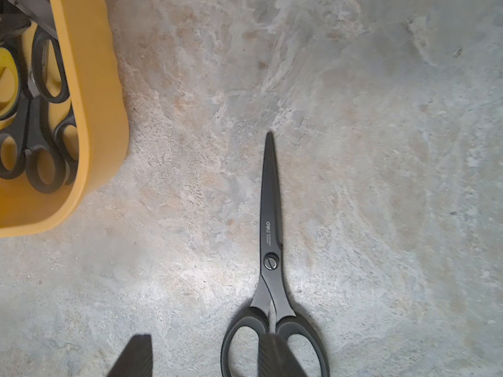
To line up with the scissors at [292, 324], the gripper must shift right.
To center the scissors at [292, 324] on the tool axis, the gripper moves 5.5 centimetres to the right and 8.9 centimetres down.
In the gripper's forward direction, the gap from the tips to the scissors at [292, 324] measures 7.9 centimetres.
